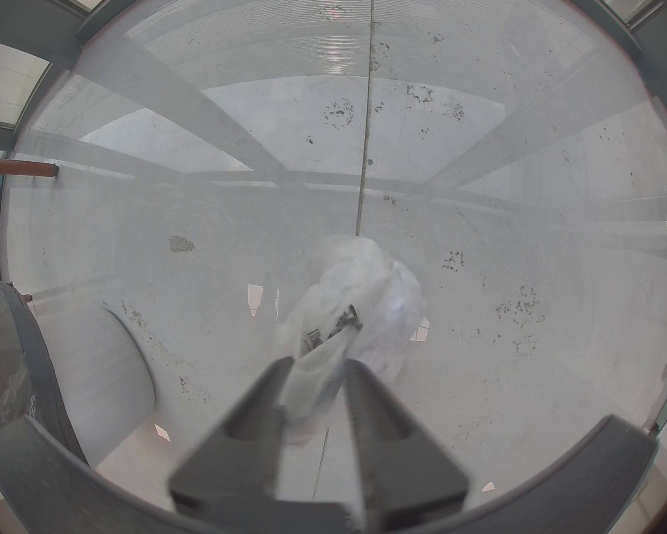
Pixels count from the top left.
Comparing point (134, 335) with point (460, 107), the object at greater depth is point (134, 335).
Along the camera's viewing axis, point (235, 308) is 5.5 inches out.
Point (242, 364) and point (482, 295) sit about 7.3 inches from each other.
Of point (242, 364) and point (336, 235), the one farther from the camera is point (242, 364).
